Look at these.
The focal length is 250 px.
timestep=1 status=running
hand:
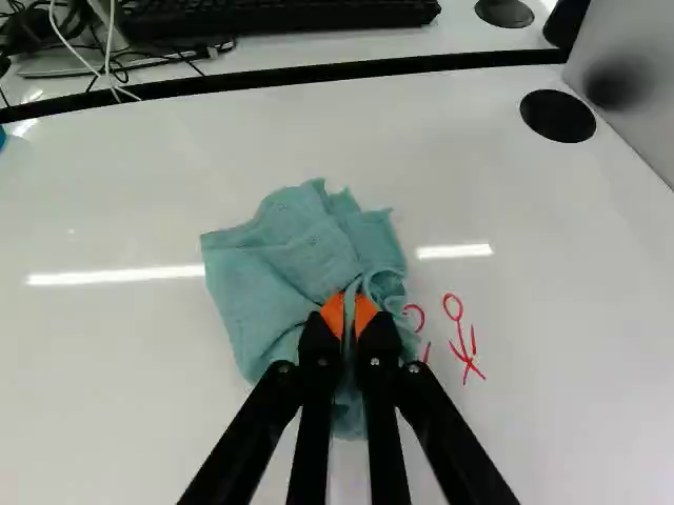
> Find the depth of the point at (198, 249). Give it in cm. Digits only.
24.5
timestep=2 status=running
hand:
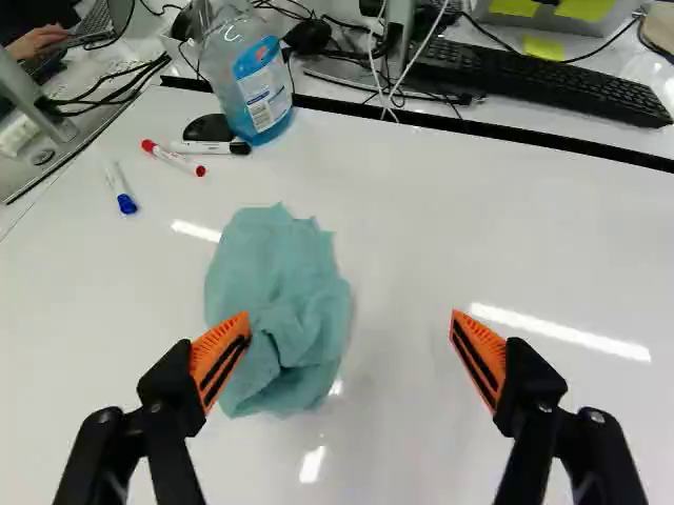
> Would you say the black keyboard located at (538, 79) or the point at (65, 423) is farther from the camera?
black keyboard located at (538, 79)
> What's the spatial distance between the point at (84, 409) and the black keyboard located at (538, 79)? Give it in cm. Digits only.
73.2
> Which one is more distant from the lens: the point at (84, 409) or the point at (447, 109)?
point at (447, 109)
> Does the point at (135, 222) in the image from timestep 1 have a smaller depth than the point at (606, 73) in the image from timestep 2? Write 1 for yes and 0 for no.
1
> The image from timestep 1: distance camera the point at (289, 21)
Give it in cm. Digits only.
34.5
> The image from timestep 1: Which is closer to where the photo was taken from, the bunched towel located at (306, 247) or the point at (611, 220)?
bunched towel located at (306, 247)
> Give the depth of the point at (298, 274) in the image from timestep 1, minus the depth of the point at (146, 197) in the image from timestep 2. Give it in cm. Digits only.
-15.4
